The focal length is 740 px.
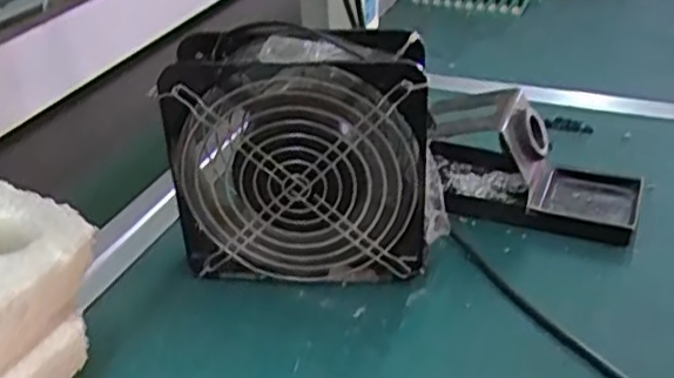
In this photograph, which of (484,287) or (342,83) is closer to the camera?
(342,83)

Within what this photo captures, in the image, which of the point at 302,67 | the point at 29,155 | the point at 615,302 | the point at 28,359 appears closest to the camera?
the point at 28,359

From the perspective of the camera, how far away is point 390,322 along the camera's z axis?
0.440 m

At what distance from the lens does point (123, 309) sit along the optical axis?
0.452 m

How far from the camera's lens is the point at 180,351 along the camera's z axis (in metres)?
0.417

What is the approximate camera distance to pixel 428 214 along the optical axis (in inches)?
17.94

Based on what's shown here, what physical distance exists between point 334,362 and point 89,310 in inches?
6.34

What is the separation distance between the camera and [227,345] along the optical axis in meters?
0.420

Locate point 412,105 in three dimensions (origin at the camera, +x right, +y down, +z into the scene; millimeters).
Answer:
(41, -45, 399)

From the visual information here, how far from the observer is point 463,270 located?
465 millimetres

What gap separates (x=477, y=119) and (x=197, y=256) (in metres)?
0.213

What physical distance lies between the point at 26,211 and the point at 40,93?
359 millimetres

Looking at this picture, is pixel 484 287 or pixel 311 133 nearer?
pixel 311 133

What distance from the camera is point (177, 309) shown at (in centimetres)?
44.6

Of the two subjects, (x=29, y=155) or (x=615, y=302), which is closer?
(x=615, y=302)

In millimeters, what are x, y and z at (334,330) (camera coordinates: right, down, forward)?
(-2, 83, 433)

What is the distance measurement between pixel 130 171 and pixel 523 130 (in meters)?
0.368

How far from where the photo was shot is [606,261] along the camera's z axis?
1.602ft

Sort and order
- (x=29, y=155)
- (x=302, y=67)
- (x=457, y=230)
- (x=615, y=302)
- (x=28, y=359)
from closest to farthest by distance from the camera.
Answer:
(x=28, y=359) < (x=302, y=67) < (x=615, y=302) < (x=457, y=230) < (x=29, y=155)

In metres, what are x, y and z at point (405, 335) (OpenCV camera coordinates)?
(0.040, 0.085, 0.430)

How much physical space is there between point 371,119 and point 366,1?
0.329 meters

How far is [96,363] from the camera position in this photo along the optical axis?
415mm

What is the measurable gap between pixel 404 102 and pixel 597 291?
0.171 m
